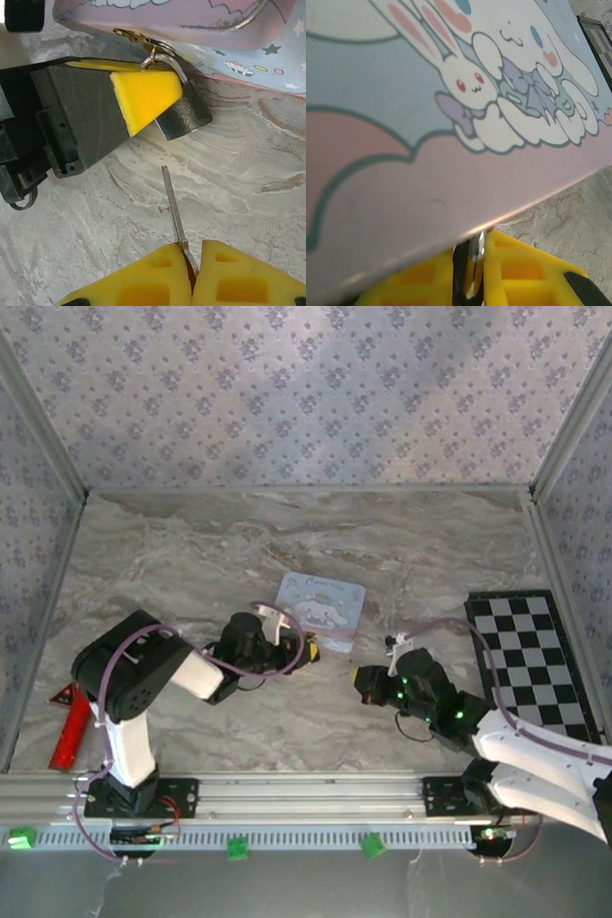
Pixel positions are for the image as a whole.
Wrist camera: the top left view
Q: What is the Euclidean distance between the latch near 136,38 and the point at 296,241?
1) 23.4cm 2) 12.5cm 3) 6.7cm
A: 2) 12.5cm
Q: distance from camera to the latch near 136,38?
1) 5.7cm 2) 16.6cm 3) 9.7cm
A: 2) 16.6cm
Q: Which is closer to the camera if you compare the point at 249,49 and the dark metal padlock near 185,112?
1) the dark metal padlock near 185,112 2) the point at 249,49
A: 2) the point at 249,49
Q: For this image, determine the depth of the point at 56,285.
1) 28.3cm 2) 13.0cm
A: 1) 28.3cm
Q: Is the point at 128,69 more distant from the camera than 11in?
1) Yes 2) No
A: 2) No
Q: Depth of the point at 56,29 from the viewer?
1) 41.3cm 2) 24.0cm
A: 1) 41.3cm
